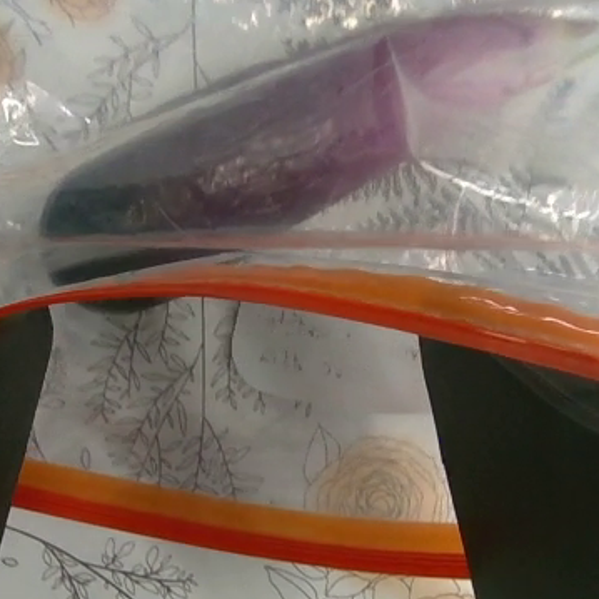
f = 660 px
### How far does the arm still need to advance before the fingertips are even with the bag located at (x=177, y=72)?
Roughly 79 mm ahead of the tips.

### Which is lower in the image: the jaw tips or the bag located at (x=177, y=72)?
In the image, the jaw tips appear lower than the bag located at (x=177, y=72).

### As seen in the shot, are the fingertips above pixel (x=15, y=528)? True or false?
True.

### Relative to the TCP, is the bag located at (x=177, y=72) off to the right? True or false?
False

